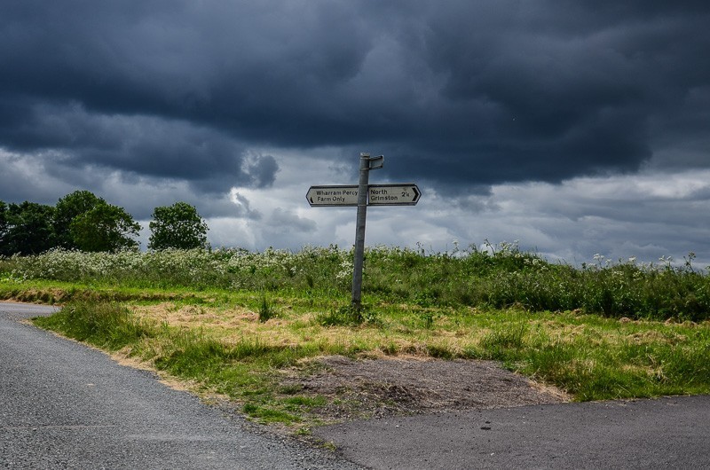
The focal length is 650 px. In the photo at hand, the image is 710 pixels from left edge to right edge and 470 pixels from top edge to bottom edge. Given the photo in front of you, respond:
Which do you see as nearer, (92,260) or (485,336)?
(485,336)

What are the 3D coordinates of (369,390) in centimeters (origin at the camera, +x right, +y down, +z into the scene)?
(18, 196, 825)

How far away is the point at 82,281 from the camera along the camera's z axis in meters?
28.6

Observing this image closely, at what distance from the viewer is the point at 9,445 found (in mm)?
6266

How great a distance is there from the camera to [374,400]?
7977 mm

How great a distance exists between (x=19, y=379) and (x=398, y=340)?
19.8 ft

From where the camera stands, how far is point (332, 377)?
29.1ft

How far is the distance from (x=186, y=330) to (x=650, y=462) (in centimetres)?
850

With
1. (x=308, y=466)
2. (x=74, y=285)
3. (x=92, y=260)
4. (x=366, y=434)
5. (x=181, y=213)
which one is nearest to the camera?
(x=308, y=466)

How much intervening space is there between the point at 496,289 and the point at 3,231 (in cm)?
6458

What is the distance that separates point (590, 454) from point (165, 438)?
13.9 feet

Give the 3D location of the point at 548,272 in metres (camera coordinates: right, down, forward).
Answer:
(7.11, 1.39, 24.11)

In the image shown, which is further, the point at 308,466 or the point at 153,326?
the point at 153,326

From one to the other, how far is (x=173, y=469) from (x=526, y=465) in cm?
320

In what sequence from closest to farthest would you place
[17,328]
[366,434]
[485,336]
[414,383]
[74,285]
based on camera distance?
[366,434], [414,383], [485,336], [17,328], [74,285]

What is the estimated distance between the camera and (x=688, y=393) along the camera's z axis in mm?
9641

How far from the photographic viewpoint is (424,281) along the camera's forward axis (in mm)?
24250

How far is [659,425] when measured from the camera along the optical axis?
7766mm

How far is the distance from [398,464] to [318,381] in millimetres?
2836

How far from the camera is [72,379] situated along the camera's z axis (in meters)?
9.23

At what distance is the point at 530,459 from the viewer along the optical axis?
6.25 meters

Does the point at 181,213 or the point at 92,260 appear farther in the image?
the point at 181,213

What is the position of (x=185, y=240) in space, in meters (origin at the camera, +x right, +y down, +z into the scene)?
(-14.35, 0.49, 55.25)
